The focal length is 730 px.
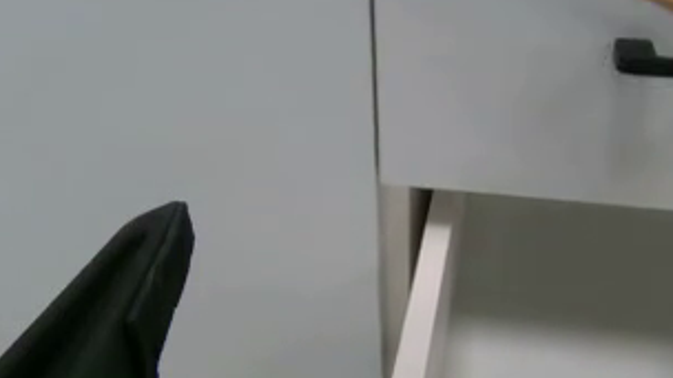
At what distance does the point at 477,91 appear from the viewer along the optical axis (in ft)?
1.390

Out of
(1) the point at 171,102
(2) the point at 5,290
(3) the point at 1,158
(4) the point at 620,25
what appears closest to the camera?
(4) the point at 620,25

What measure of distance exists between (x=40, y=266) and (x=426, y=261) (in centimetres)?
31.4

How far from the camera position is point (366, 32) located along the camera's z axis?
0.418 m

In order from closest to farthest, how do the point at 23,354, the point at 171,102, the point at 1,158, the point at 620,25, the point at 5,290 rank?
the point at 23,354, the point at 620,25, the point at 171,102, the point at 1,158, the point at 5,290

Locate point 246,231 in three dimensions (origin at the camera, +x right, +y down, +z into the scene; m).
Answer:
(-0.062, 0.031, 0.523)

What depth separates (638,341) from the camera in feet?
1.872

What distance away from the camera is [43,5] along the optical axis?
0.456 m

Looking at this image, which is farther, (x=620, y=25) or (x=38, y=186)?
(x=38, y=186)

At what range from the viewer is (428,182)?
0.466 metres

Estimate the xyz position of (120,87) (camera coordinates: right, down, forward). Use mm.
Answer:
(-132, -62, 477)

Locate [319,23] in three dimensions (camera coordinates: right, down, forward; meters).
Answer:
(-0.008, -0.092, 0.422)

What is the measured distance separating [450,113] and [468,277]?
0.241 metres

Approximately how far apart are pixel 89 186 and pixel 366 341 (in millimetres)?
230

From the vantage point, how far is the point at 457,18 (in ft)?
1.317

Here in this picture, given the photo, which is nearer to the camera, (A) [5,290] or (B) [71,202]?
(B) [71,202]

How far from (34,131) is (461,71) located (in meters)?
0.289

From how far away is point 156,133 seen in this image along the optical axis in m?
0.492

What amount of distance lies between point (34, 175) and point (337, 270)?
0.222 metres

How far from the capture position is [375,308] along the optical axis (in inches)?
21.18

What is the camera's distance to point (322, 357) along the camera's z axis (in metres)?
0.581

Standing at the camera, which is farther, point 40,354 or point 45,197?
point 45,197

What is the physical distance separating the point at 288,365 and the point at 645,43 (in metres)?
0.373
